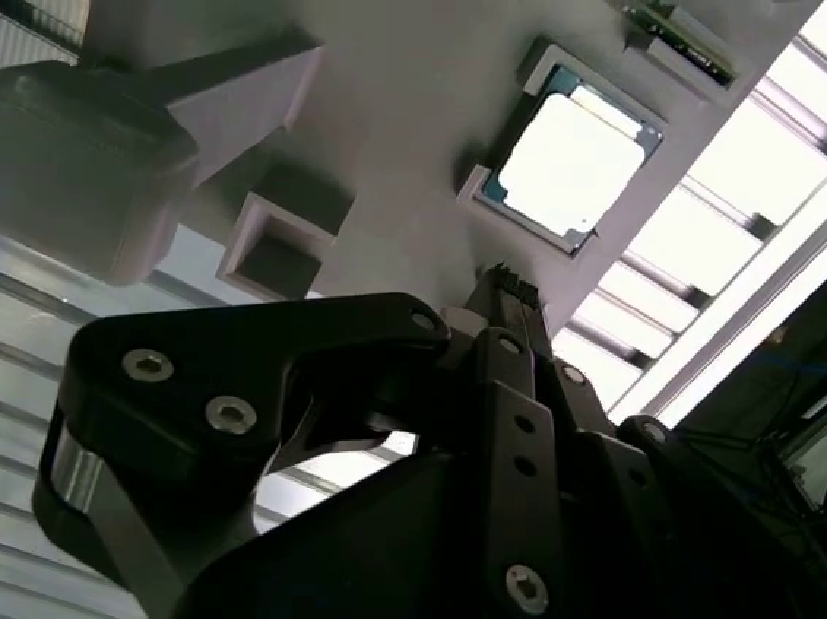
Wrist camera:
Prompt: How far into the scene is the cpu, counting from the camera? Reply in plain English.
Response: About 8.2 inches.

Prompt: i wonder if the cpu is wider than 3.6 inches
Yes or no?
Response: No.

